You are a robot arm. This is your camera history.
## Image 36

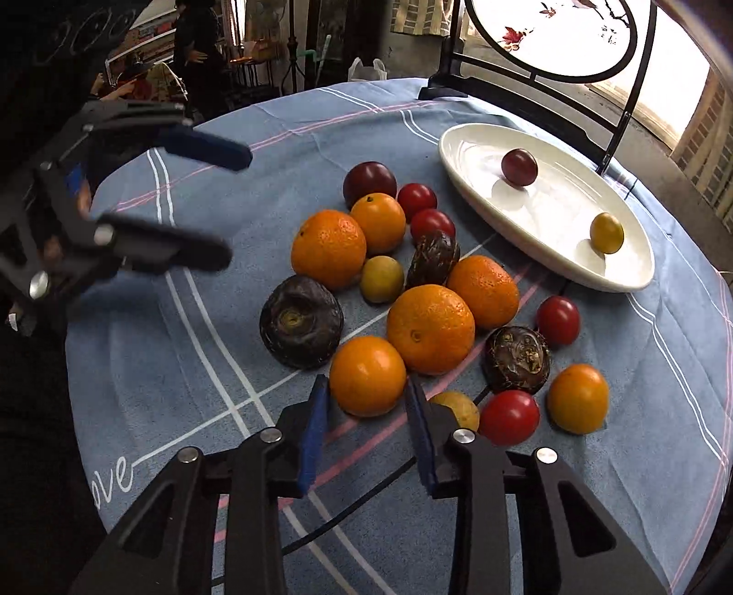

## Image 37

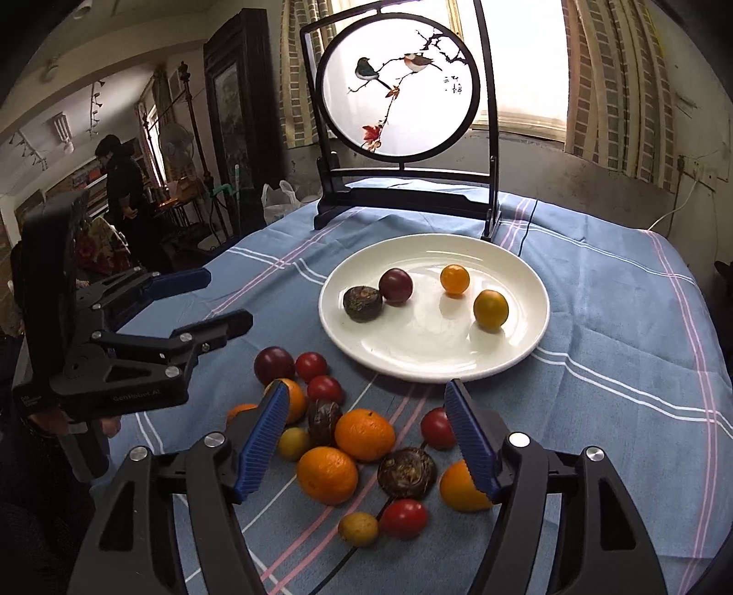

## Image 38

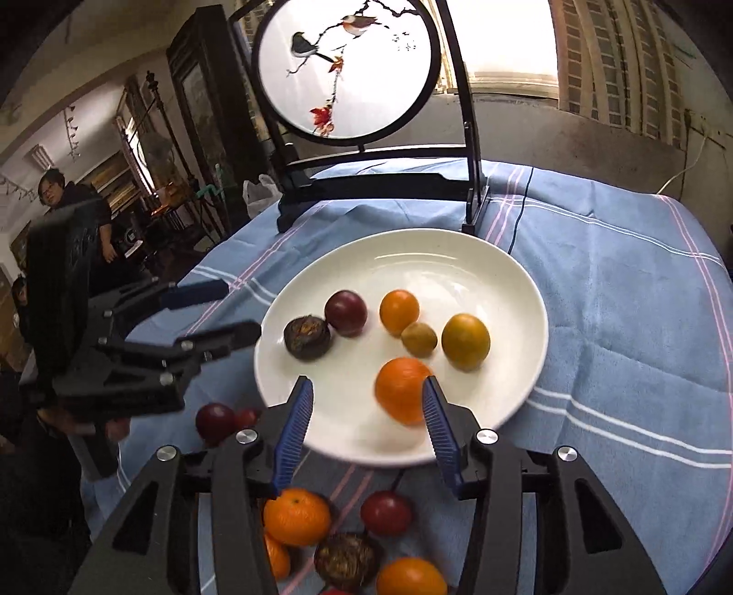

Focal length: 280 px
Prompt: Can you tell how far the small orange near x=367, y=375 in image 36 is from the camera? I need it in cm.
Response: 11.2 cm.

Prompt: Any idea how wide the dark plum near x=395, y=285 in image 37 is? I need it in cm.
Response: 3.7 cm.

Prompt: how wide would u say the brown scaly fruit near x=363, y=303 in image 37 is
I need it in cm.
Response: 4.3 cm.

